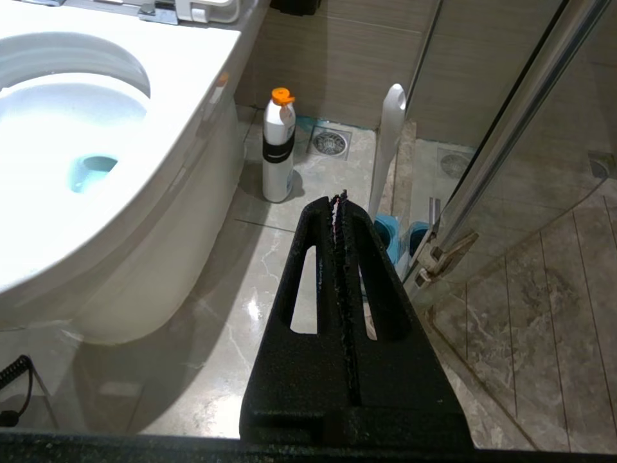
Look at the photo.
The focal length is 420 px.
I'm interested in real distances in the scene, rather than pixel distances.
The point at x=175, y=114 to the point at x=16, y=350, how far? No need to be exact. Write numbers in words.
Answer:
Five hundred fifty-two millimetres
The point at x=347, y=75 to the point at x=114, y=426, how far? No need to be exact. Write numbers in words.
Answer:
Eight hundred forty-nine millimetres
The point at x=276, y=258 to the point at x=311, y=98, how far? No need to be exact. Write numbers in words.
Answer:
Four hundred thirty-six millimetres
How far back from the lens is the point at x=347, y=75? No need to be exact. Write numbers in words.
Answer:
Nine hundred seventy millimetres
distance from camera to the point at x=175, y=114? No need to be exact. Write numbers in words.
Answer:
Four hundred seventy-eight millimetres
